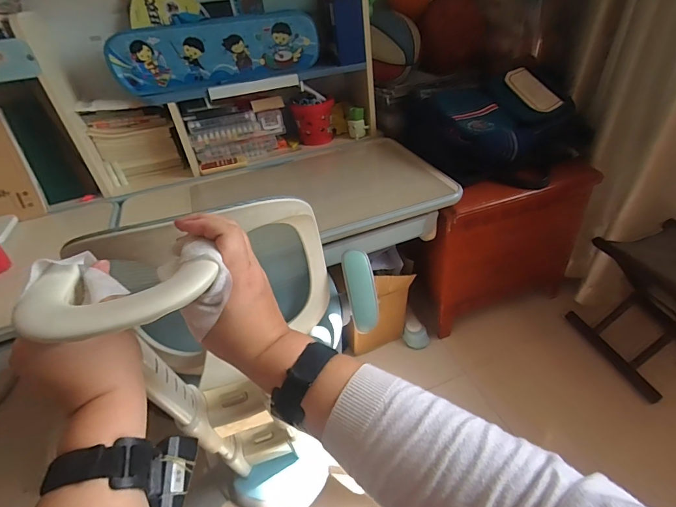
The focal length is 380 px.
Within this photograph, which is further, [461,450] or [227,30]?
[227,30]

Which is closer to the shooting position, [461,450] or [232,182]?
[461,450]

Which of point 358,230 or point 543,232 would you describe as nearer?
point 358,230

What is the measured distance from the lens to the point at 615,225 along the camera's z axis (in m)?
1.16

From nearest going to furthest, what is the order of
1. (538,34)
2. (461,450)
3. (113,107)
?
(461,450)
(113,107)
(538,34)

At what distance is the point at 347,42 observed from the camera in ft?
3.56

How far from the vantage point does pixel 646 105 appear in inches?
40.03

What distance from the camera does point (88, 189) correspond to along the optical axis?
1.08 metres

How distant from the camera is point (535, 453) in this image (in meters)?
0.27

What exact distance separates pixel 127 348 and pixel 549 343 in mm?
1572

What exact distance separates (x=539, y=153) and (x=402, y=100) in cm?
44.0

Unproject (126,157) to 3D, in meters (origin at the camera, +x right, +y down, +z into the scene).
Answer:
(-0.595, -0.273, 1.134)

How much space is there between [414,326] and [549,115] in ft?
2.37

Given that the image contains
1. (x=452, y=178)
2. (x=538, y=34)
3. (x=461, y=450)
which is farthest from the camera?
(x=538, y=34)

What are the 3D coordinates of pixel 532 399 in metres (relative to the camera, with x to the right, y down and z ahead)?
(0.854, 0.639, 1.607)

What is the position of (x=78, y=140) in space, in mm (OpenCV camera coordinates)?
(-650, -285, 1016)

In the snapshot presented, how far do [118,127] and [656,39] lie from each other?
4.737 ft

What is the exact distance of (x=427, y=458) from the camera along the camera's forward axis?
0.26m

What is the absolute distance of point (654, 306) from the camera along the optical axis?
1074 mm

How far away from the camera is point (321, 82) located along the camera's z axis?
4.060 ft

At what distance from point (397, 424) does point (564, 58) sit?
132.1cm

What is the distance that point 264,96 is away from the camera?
1115 millimetres

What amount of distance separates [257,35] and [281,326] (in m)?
0.96
